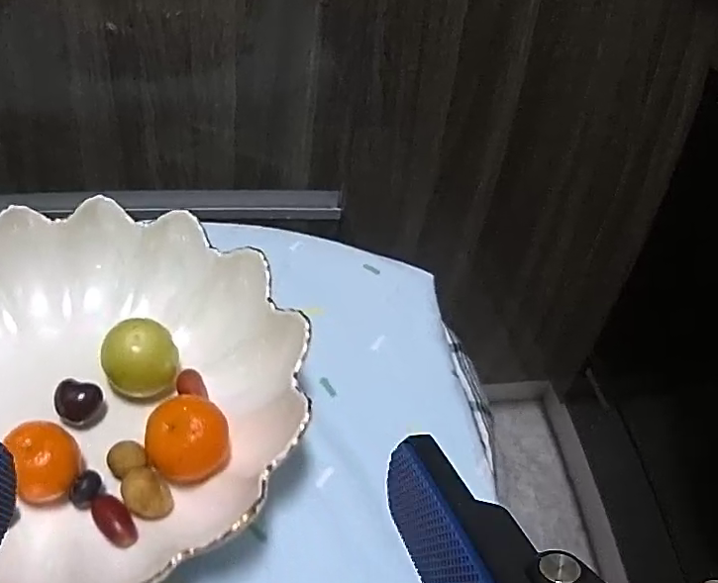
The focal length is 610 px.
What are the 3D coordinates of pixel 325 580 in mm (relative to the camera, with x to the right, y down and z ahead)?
(-11, 151, 297)

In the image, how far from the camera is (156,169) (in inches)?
23.36

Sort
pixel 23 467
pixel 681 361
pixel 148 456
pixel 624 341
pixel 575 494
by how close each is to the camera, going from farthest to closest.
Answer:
1. pixel 575 494
2. pixel 624 341
3. pixel 681 361
4. pixel 148 456
5. pixel 23 467

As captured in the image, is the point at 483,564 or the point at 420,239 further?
the point at 420,239

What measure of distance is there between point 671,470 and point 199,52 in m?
0.710

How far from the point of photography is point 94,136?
0.551 meters

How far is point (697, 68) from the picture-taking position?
0.588 meters

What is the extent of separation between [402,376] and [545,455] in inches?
26.09

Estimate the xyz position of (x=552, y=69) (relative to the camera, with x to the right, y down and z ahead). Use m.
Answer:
(0.215, -0.226, 0.597)

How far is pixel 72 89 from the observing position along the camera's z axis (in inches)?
20.18

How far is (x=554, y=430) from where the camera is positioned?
97.6 centimetres

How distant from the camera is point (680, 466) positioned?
65.2 cm

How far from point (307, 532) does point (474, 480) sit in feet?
0.337

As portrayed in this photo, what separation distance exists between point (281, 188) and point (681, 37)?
0.499 metres

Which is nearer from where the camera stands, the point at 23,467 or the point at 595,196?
the point at 23,467

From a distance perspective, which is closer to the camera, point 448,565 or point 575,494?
point 448,565

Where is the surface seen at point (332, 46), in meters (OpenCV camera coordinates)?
(-0.017, -0.229, 0.542)

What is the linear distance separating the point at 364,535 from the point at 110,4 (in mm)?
471

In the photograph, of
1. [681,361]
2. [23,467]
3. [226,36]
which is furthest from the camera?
[681,361]

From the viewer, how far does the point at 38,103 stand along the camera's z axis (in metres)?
0.512

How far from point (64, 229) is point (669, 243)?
2.157 feet

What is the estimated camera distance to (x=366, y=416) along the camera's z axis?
0.379 metres

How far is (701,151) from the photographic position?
60.7 cm
